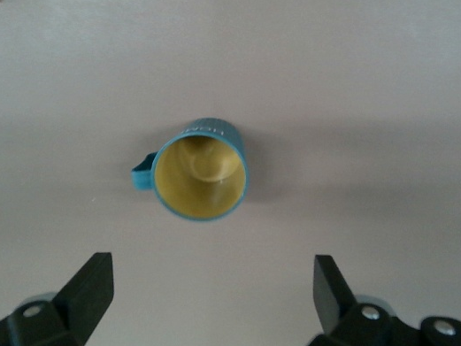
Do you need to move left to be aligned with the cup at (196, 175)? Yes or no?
Yes.
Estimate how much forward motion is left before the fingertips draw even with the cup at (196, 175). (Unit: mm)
230 mm.
